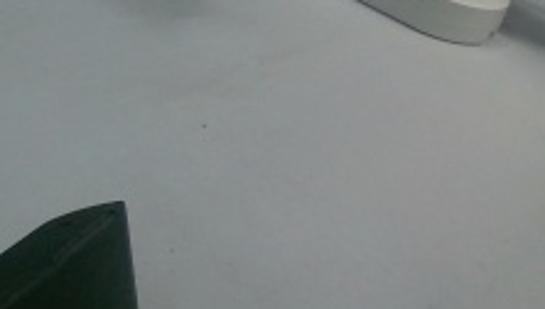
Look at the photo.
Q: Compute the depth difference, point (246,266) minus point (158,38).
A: -4.4 inches.
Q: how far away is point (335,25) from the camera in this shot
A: 14.4 inches.
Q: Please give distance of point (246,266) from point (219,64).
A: 5.4 inches.
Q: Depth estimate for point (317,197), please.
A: 9.1 inches.
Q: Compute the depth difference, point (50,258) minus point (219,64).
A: -8.9 inches.
